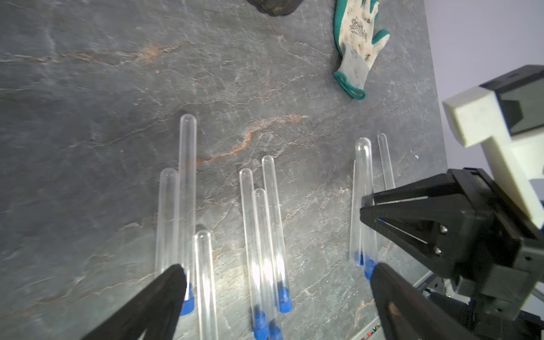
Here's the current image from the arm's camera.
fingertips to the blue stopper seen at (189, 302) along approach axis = 31 mm
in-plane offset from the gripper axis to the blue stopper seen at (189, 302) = left by 70 mm, down by 76 mm
